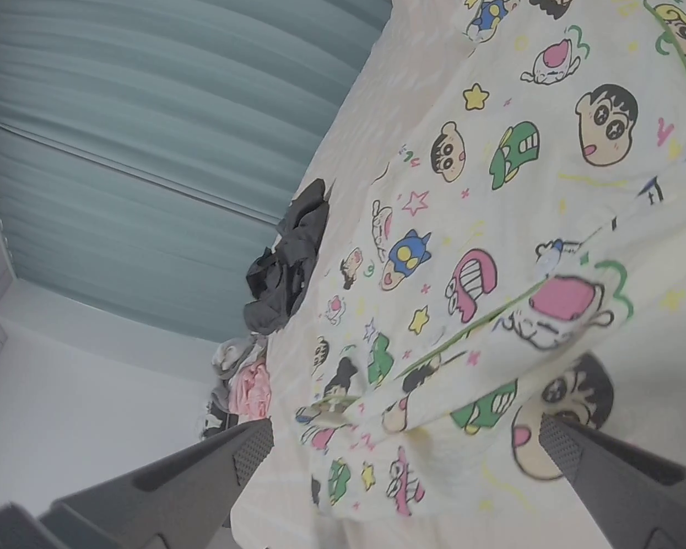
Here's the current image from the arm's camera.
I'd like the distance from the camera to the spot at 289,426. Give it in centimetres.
About 45.4 centimeters from the camera.

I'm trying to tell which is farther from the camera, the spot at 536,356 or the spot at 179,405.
My answer is the spot at 179,405.

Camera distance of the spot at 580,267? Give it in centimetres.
It's roughly 9.0 centimeters from the lens.

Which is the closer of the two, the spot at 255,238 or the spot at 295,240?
Should be the spot at 295,240.

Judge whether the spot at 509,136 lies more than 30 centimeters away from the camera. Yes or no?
no

